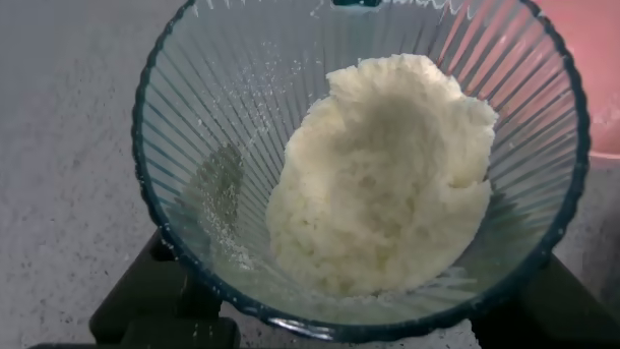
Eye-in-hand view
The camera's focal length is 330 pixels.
Measured from the camera, pixel <44, 132> is 33.5 centimetres away.
Measured from the camera, pixel <123, 134> is 32.4 centimetres away.
Measured from the camera, pixel <48, 303> is 26.0 centimetres away.
Measured from the camera, pixel <602, 73> is 26.4 centimetres away.
Measured from the camera, pixel <599, 176> is 26.9 centimetres away.
Measured from the camera, pixel <599, 49> is 26.1 centimetres away.
